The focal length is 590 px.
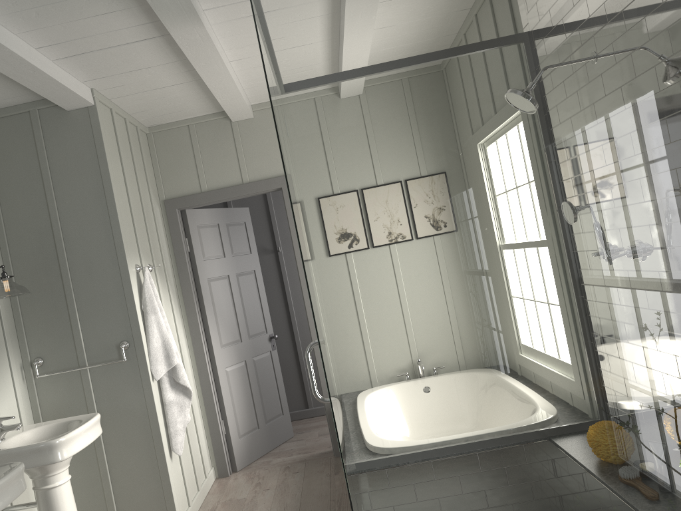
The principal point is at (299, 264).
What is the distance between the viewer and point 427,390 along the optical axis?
1.63m

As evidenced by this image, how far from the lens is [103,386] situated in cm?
358

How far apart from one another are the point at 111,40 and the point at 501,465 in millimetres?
2628

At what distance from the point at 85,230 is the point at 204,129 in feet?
4.65

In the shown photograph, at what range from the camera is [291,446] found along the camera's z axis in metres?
5.01

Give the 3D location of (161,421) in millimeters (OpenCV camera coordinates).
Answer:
(-844, 961, 3606)

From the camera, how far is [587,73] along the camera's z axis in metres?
1.60

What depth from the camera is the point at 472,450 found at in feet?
5.32

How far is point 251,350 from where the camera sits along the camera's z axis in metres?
4.99

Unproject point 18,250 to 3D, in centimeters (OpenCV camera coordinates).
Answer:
(-172, -9, 360)

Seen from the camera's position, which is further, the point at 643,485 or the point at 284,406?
the point at 284,406

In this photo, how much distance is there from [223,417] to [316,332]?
3210mm

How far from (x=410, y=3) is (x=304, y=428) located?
14.6ft

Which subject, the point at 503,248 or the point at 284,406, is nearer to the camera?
the point at 503,248

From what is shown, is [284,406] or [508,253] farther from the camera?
[284,406]

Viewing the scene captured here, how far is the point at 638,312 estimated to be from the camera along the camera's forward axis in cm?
160

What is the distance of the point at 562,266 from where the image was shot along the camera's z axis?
161 cm

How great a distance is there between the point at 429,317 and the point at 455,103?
0.59 metres

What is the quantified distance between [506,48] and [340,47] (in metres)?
0.45

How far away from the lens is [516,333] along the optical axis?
161 centimetres

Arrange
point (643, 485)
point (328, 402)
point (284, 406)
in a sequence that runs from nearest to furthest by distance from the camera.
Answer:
point (643, 485) → point (328, 402) → point (284, 406)

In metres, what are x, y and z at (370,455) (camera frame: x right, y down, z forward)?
(0.20, 0.53, 1.64)

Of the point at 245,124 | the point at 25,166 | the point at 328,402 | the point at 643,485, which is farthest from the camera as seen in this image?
the point at 245,124
